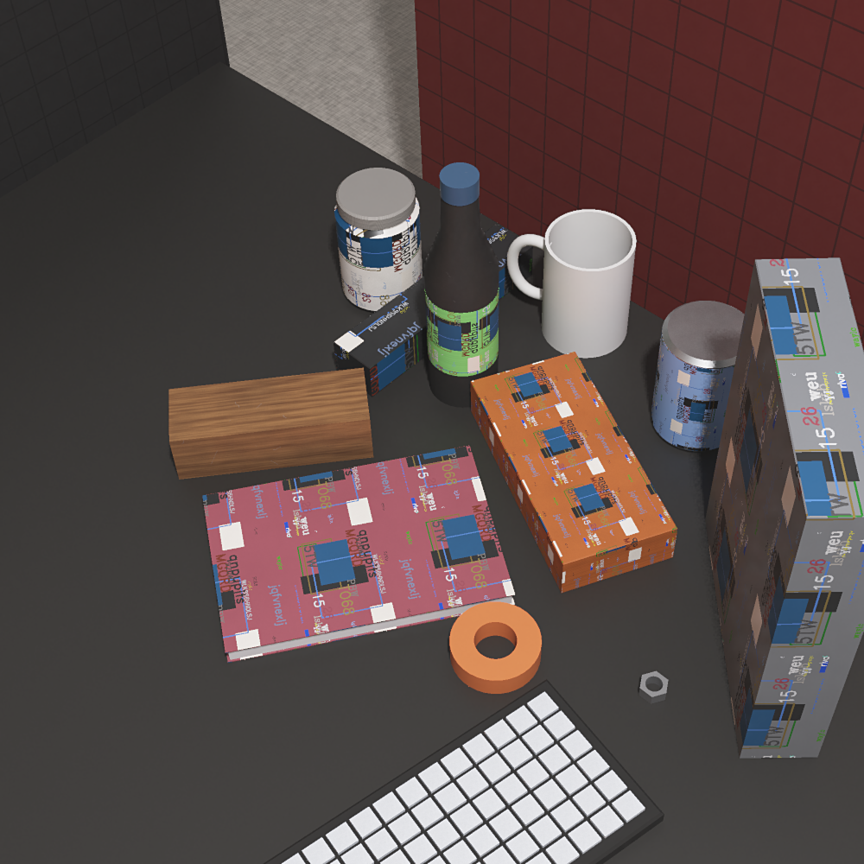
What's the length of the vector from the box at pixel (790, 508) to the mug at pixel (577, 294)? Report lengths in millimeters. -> 415 mm.
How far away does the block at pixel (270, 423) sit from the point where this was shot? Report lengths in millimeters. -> 1178 mm.
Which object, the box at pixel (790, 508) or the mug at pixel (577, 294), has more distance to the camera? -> The mug.
